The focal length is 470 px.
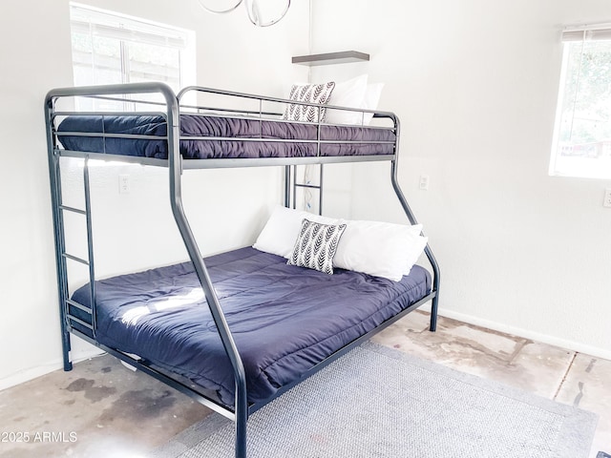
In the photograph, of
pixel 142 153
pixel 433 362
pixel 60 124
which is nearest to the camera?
pixel 142 153

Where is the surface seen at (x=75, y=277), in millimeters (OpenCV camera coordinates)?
(-1213, 255, 2496)

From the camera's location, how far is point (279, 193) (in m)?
3.71

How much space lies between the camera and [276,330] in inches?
76.7

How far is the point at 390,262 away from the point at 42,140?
1935mm

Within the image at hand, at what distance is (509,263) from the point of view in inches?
119

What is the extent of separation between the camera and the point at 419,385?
2.35 meters

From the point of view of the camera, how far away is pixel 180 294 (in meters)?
2.41

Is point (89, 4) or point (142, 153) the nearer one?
point (142, 153)

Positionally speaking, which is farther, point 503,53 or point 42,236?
point 503,53

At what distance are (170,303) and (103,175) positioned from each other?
32.8 inches

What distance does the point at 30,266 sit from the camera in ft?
7.52

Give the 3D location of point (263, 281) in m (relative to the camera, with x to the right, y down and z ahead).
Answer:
(-0.24, 0.30, 2.68)

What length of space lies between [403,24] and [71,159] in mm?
2308

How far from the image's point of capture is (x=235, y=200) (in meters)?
3.35

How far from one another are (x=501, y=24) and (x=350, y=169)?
4.59 feet

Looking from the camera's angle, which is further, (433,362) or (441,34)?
(441,34)

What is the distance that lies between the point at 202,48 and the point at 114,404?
2.11 m

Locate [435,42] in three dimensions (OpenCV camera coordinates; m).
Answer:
(0.86, -1.24, 3.13)

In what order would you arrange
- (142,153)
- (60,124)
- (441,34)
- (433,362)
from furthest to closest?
(441,34) > (433,362) > (60,124) > (142,153)

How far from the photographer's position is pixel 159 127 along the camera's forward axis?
1685 millimetres

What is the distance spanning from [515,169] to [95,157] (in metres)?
2.37

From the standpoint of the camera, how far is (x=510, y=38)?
9.32ft
